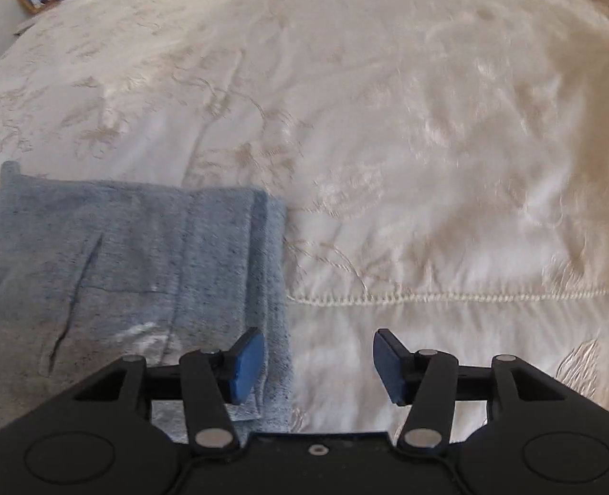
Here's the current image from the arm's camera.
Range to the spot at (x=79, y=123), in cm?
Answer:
33.8
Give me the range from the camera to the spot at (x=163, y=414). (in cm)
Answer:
15.7
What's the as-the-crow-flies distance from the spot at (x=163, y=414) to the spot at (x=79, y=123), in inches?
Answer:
13.9
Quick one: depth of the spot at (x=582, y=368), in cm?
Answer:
17.0
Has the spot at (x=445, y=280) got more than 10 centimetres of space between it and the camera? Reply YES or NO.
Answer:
YES
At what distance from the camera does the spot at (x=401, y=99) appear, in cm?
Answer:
32.1
